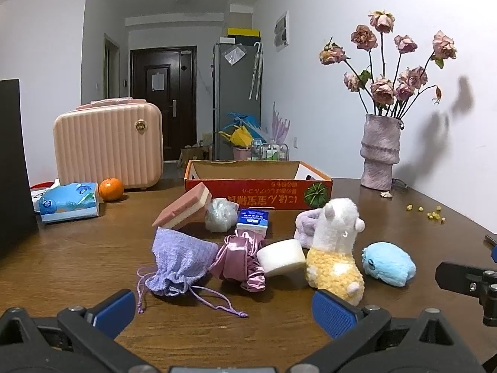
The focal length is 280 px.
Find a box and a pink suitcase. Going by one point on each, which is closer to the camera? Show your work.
Box: pixel (276, 185), depth ~ 58.4 cm
Pink suitcase: pixel (111, 138), depth ~ 66.5 cm
Depths: 58.4 < 66.5
Closer: box
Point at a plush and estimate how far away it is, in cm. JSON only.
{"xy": [386, 262], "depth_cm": 34.1}
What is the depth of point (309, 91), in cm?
176.0
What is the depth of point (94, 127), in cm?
64.4
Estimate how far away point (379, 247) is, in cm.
36.7
